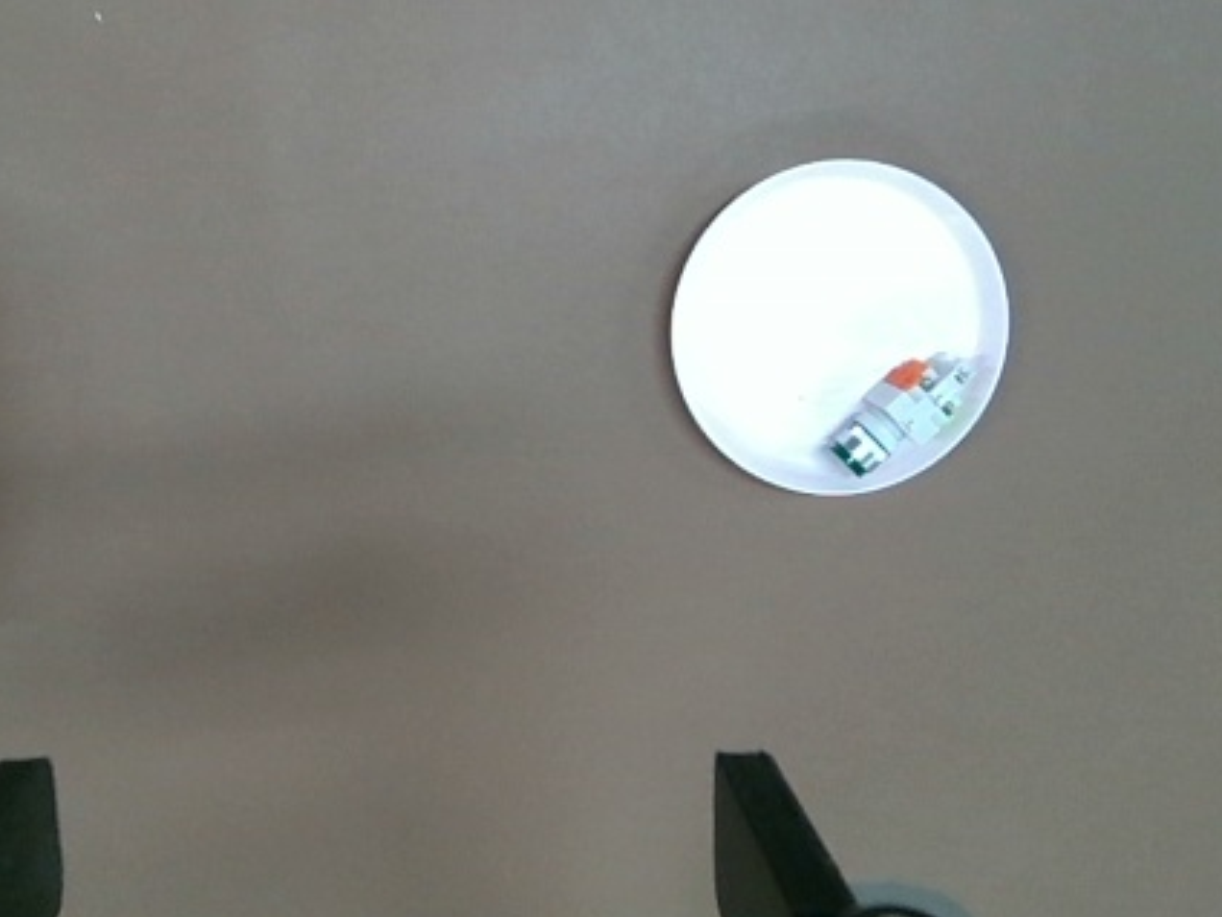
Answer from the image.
how wide the white plate at pixel (845, 266) is in cm?
=> 18 centimeters.
Estimate how far from the lens the white plate at pixel (845, 266) is. Report lengths in cm.
=> 62 centimeters.
